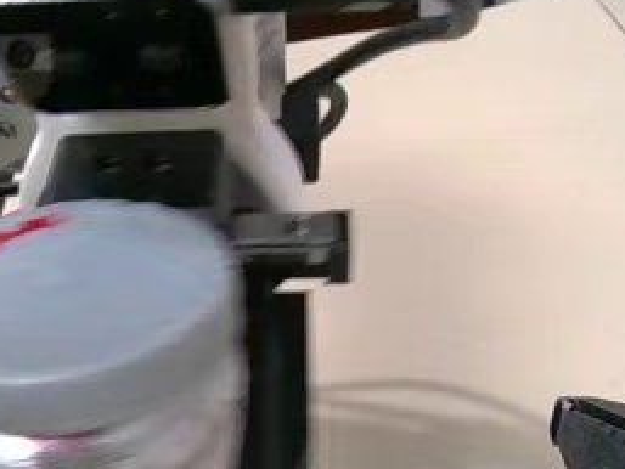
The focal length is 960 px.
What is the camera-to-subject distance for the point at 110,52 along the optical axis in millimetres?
162

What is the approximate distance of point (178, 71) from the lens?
169mm

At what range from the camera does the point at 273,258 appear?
16.9cm

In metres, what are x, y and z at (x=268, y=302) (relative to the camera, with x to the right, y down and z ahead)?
(-0.008, 0.012, 0.172)

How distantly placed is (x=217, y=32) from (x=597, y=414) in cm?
9.0

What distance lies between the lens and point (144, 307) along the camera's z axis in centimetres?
11.5

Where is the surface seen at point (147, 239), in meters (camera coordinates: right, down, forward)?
(-0.023, 0.001, 0.131)

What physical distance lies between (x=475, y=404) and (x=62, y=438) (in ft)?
0.925

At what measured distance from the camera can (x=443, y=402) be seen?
1.219 feet

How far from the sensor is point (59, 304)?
11.6 centimetres

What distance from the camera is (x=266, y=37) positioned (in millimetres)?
191

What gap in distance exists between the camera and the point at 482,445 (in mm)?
349

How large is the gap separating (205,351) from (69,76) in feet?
0.250

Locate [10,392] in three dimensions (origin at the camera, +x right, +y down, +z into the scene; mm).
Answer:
(-34, 18, 103)

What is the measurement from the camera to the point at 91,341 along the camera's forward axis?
10.9cm

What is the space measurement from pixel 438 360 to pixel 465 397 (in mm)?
24
